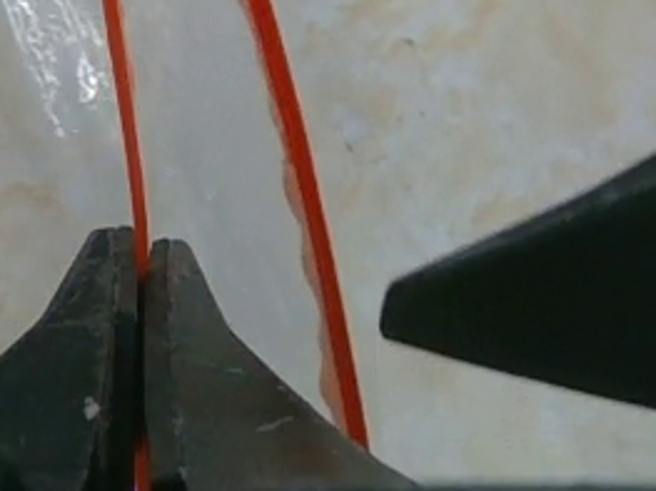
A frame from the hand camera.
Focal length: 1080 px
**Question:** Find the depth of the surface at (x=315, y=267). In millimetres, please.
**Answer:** 387 millimetres

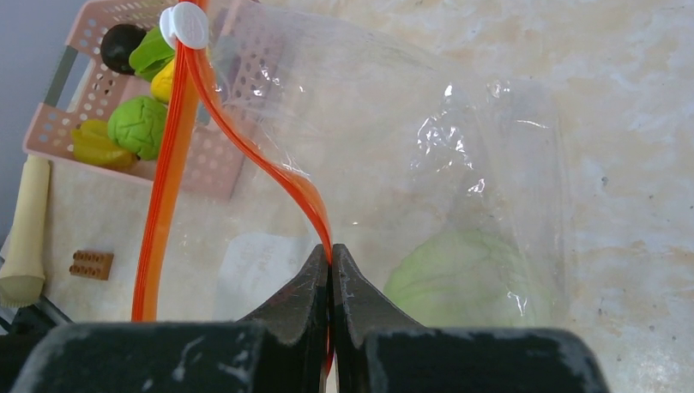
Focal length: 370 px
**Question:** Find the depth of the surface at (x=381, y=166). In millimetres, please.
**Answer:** 315 millimetres

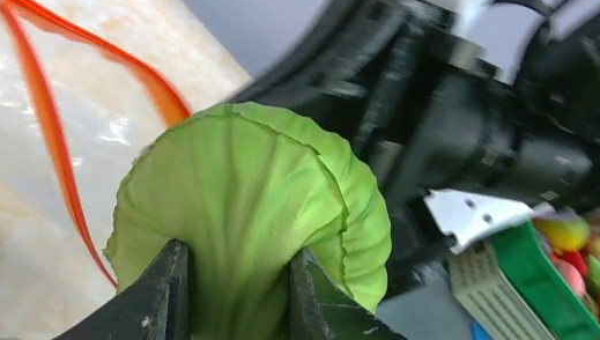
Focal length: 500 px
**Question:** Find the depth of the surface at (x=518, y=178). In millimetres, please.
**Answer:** 248 millimetres

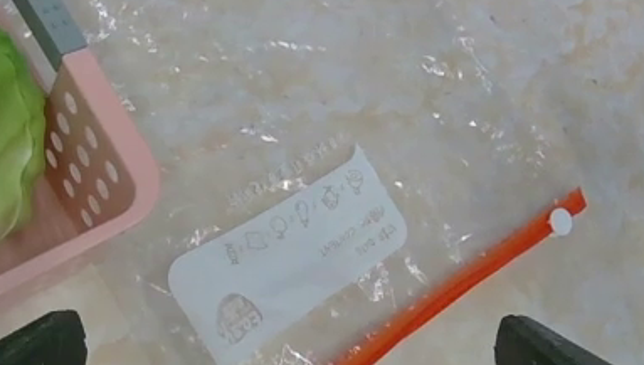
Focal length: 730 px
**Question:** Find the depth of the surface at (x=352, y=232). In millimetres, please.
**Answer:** 372 millimetres

